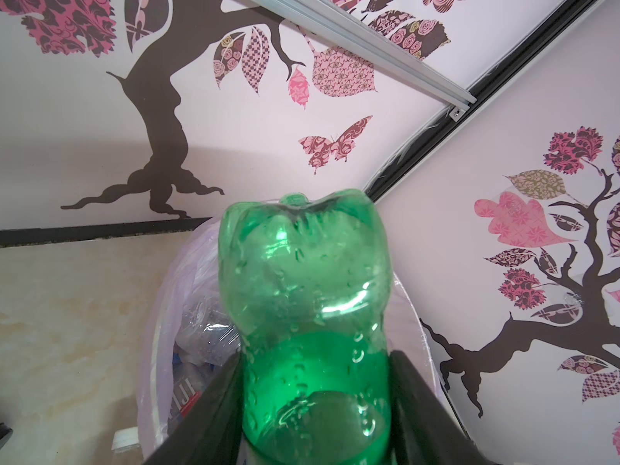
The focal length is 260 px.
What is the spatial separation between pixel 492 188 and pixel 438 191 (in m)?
0.13

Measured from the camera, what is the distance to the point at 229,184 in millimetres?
541

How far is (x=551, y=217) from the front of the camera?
1.835 feet

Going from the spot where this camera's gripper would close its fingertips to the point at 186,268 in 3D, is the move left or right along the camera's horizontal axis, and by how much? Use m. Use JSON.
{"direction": "left", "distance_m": 0.091}

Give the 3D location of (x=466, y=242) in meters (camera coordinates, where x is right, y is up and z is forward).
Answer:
(0.423, -0.025, 0.699)

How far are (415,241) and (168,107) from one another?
72.1 cm

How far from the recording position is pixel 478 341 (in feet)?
2.28

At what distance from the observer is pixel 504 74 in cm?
58.6

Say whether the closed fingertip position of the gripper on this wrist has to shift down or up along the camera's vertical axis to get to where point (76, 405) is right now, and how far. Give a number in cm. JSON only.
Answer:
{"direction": "down", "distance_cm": 15.2}

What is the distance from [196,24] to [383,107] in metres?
0.40

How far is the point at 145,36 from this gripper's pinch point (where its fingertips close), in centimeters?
34.9

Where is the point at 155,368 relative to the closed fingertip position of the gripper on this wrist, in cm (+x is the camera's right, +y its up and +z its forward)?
(-9.1, -2.6, 5.7)

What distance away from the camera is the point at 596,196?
505 mm

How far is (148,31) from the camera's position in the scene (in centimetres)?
27.1

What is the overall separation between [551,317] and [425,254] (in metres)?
0.30

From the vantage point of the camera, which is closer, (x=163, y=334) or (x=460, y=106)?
(x=163, y=334)

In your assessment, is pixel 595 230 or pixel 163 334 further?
pixel 595 230

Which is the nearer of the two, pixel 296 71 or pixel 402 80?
pixel 296 71

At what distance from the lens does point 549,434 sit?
1.962 ft

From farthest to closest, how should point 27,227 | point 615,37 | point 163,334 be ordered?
point 615,37 → point 27,227 → point 163,334

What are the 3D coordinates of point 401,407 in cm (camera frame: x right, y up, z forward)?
(2.4, -4.3, 7.0)

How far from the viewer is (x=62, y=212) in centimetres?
40.5

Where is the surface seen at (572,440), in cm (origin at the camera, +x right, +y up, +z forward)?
(56.7, -42.0, 56.8)

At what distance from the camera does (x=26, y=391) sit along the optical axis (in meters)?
0.31

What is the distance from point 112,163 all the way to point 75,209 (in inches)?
4.13

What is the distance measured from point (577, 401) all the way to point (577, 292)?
220mm

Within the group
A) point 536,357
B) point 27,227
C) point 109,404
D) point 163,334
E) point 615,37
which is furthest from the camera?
point 536,357
